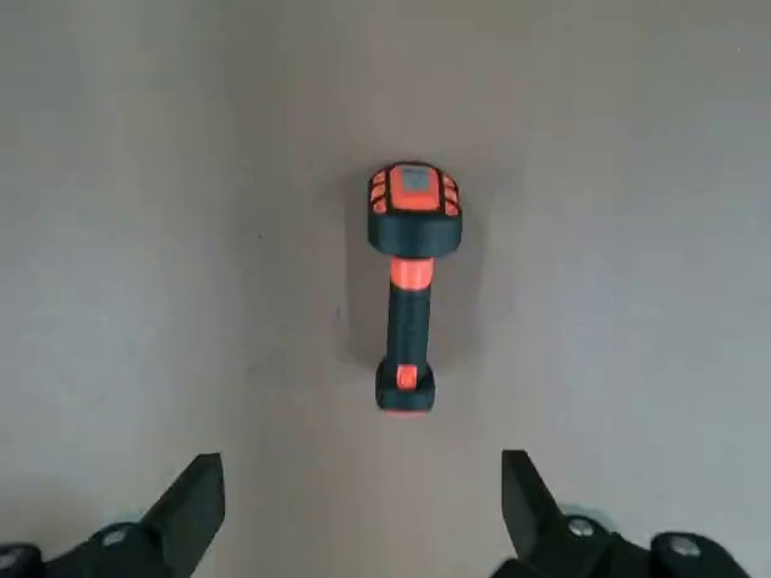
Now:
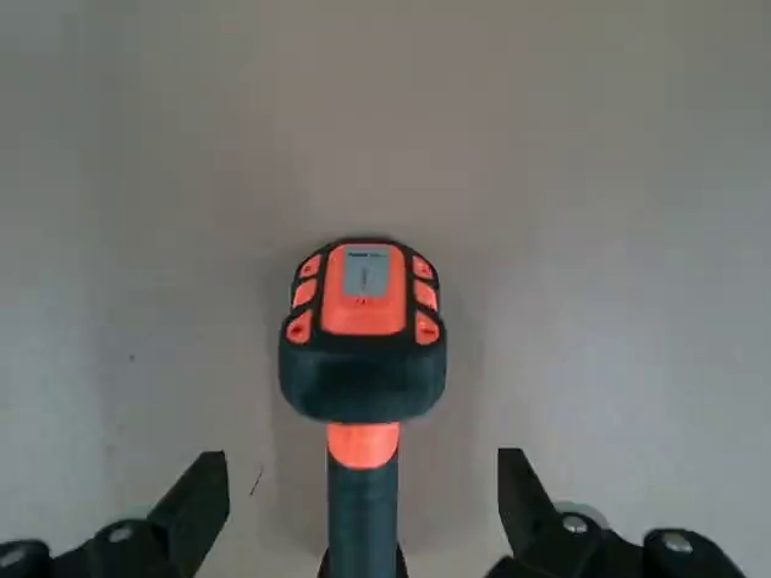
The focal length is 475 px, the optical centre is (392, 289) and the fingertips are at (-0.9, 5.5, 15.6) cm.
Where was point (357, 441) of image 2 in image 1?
[408, 271]
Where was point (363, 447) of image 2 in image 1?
[412, 274]
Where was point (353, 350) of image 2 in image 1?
[410, 215]
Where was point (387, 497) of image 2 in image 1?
[424, 311]
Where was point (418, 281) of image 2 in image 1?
[446, 187]
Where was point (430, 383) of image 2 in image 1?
[452, 236]
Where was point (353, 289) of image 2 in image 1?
[408, 187]
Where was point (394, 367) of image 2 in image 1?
[432, 225]
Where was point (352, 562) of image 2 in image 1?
[402, 348]
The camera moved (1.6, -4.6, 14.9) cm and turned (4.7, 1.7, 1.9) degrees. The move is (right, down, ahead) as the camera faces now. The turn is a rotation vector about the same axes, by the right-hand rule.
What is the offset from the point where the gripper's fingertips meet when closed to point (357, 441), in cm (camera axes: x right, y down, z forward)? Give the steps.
Same point in image 1: (408, 271)
Lens distortion: small
With the camera's turn undone = (408, 271) rotated by (-4.7, -1.7, -1.9) degrees = (394, 310)
Parallax in y = 310 − 441 = -131 px
Pixels from centre = 310 − 289 = 21 px
Depth = (focal length × move down − pixels from centre × move ahead) ÷ parallax = (475 × (-4.6) − 21 × 14.9) ÷ (-131) = (-2185 − 312.9) ÷ (-131) = -2497.9 ÷ (-131) = 19.1 cm
Right of the camera = (x − centre x) × depth ÷ focal length = (357 − 392) × 19.1 ÷ 475 = -1.4 cm
Down from the camera = (y − centre y) × depth ÷ focal length = (441 − 289) × 19.1 ÷ 475 = 6.1 cm
Offset = (right, down, depth) − fingertips = (-1.4, 6.1, 19.1) − (-0.9, 5.5, 15.6) = (-0.5, 0.6, 3.5) cm
Between the fingers? no
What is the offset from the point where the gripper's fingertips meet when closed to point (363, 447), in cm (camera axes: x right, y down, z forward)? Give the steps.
Same point in image 1: (412, 274)
Lens distortion: small
With the camera's turn undone = (412, 274) rotated by (-4.7, -1.7, -1.9) degrees = (398, 313)
Parallax in y = 313 − 447 = -134 px
Pixels from centre = 313 − 289 = 24 px
Depth = (focal length × move down − pixels from centre × move ahead) ÷ parallax = (475 × (-4.6) − 24 × 14.9) ÷ (-134) = (-2185 − 357.6) ÷ (-134) = -2542.6 ÷ (-134) = 19.0 cm
Right of the camera = (x − centre x) × depth ÷ focal length = (363 − 392) × 19.0 ÷ 475 = -1.2 cm
Down from the camera = (y − centre y) × depth ÷ focal length = (447 − 289) × 19.0 ÷ 475 = 6.3 cm
Offset = (right, down, depth) − fingertips = (-1.2, 6.3, 19.0) − (-0.9, 5.5, 15.6) = (-0.3, 0.8, 3.4) cm
Between the fingers? no
